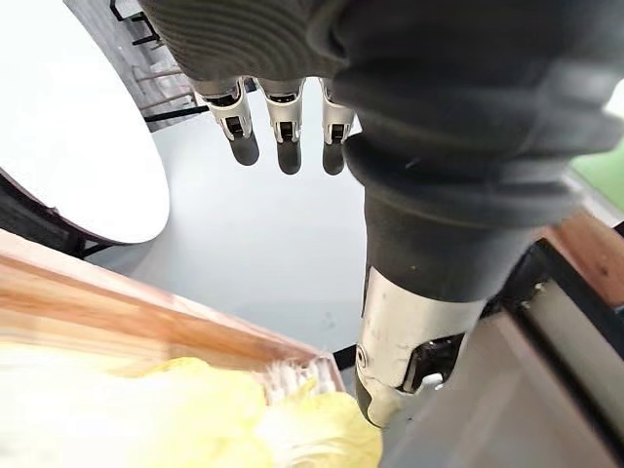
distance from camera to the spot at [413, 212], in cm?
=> ~6.0 cm
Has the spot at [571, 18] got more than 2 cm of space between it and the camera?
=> yes
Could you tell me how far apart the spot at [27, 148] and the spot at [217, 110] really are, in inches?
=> ~20.7 in
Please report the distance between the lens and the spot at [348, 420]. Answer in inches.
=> ~10.0 in
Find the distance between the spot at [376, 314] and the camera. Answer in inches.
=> ~3.4 in
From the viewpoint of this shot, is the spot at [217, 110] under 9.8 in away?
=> yes
